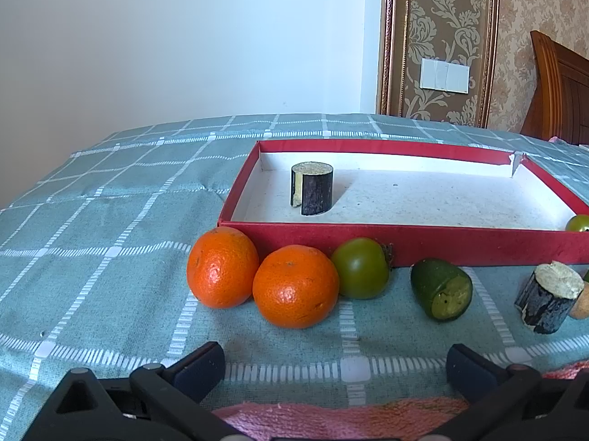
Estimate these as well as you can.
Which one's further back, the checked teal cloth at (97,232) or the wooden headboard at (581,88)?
The wooden headboard.

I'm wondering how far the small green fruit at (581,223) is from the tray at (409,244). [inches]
6.5 in.

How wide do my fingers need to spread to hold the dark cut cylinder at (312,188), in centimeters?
3.4 cm.

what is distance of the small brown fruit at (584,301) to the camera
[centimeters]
17.0 cm.

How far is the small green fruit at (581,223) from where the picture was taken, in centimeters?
22.9 cm.

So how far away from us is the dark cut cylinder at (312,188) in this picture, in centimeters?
25.9 cm.

